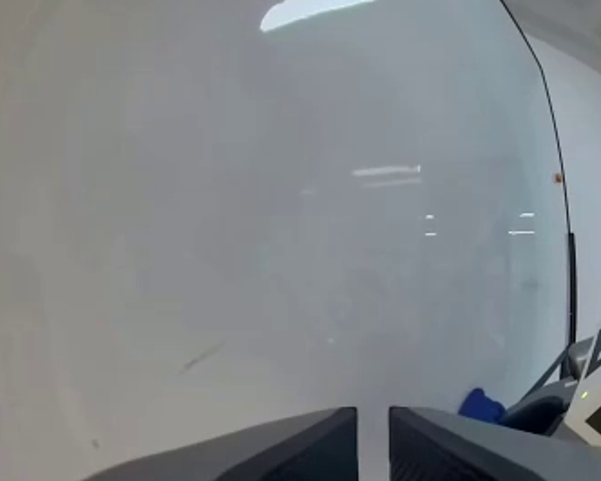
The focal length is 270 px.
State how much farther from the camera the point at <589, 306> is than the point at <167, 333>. about 70.0 cm
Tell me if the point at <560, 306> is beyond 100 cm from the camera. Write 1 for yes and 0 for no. 0
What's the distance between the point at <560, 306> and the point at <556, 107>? about 125.9 cm
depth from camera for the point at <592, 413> about 6.0 cm
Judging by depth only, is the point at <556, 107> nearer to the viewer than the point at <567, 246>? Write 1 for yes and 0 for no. 0
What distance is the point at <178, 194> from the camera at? about 12.8 cm
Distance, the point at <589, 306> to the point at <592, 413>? about 148.3 cm
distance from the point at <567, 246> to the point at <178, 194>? about 85.9 cm
